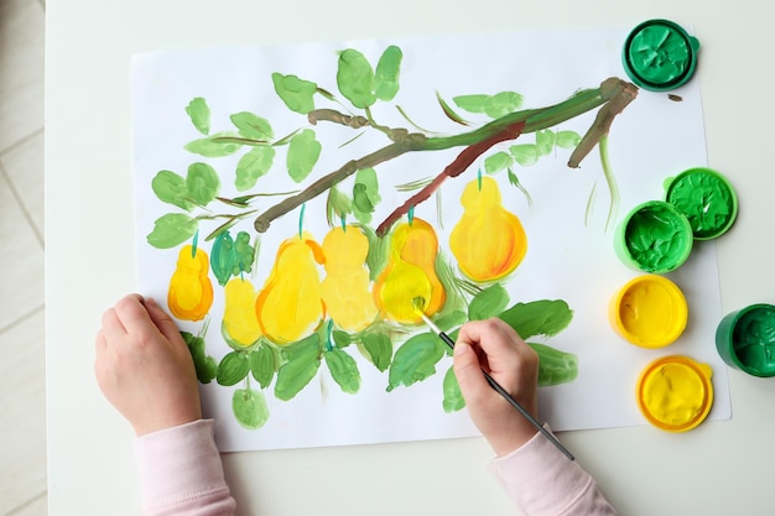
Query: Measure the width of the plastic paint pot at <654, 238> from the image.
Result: 52 millimeters
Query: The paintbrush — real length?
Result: 151 millimeters
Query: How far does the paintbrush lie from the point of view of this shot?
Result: 665 millimeters
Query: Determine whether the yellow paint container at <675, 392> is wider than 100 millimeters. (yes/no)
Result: no
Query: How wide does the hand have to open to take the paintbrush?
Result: 5 millimeters
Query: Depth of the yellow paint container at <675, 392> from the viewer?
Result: 696 millimeters
